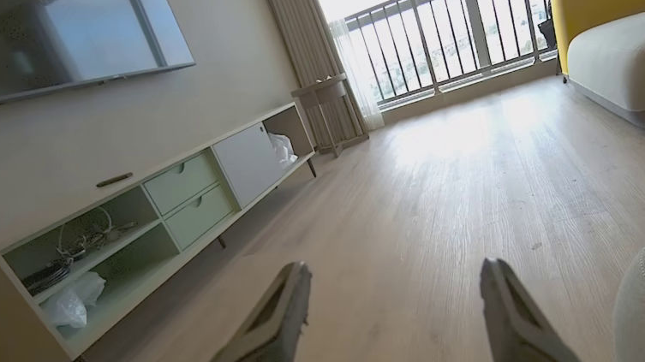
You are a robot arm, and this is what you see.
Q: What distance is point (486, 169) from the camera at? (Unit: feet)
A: Approximately 5.7 feet.
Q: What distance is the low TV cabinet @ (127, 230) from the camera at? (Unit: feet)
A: Approximately 5.2 feet.
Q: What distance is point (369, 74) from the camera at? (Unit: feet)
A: Approximately 11.9 feet.
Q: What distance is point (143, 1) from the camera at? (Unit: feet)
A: Approximately 7.1 feet.
